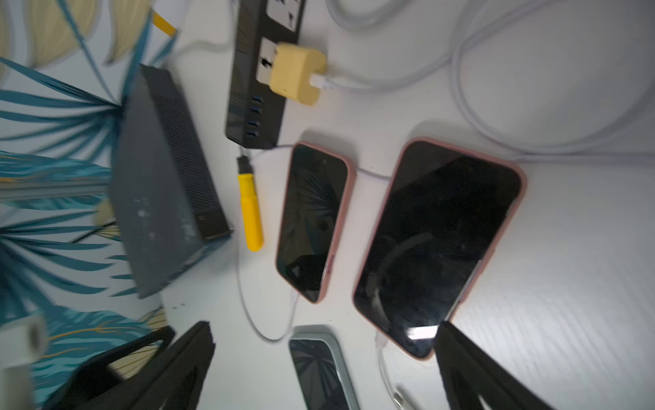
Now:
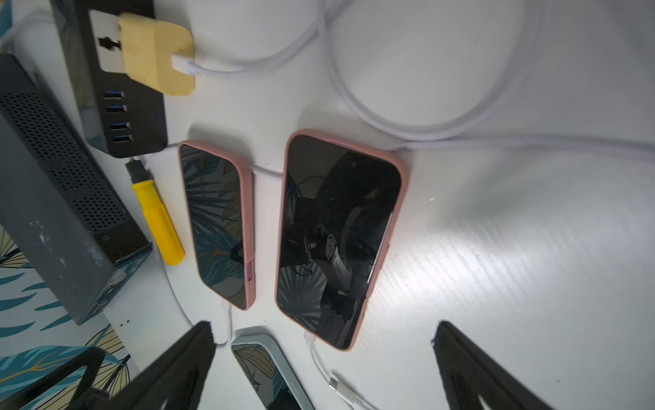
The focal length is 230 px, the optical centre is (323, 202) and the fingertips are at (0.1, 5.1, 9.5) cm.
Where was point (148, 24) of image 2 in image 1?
[302, 50]
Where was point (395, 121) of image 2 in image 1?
[514, 136]
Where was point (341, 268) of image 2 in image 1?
[436, 269]
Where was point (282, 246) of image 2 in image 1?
[374, 243]
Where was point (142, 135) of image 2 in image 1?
[264, 133]
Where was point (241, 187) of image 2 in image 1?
[346, 184]
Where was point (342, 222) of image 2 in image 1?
[447, 222]
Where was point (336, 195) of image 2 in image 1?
[445, 197]
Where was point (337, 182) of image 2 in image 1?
[448, 185]
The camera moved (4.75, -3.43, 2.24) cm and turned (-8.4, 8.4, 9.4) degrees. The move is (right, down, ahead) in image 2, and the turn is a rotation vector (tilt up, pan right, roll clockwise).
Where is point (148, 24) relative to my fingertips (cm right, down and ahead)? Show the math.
Same point in image 1: (302, 50)
Lens distortion: small
Without the rotation = (302, 50) rotated by (8.4, -8.4, -9.4) degrees = (231, -1)
Disparity in x = 231 - 148 = 83 px
Pixels from centre = 231 - 323 = -92 px
Depth = (focal length × move right - pixels from centre × move ahead) / disparity = (230 × 4.75 - (-92) × 2.24) / 83 = (1092.5 - (-206.08)) / 83 = 1298.58 / 83 = 15.6 cm
Right of the camera ≈ -11.8 cm
Down from the camera ≈ -11.2 cm
Offset = (right, down, depth) - fingertips = (-11.8, -11.2, 15.6) - (0.1, 5.1, 9.5) = (-11.9, -16.3, 6.1) cm
Between the fingers? no
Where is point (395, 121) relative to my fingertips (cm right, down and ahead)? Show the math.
Same point in image 1: (514, 136)
Lens distortion: small
Without the rotation = (514, 136) rotated by (8.4, -8.4, -9.4) degrees = (457, 79)
Disparity in x = 457 - 395 = 62 px
Pixels from centre = 457 - 323 = 134 px
Depth = (focal length × move right - pixels from centre × move ahead) / disparity = (230 × 4.75 - 134 × 2.24) / 62 = (1092.5 - 300.16) / 62 = 792.34 / 62 = 12.8 cm
Right of the camera ≈ 4.0 cm
Down from the camera ≈ -4.1 cm
Offset = (right, down, depth) - fingertips = (4.0, -4.1, 12.8) - (0.1, 5.1, 9.5) = (3.9, -9.2, 3.3) cm
Between the fingers? no
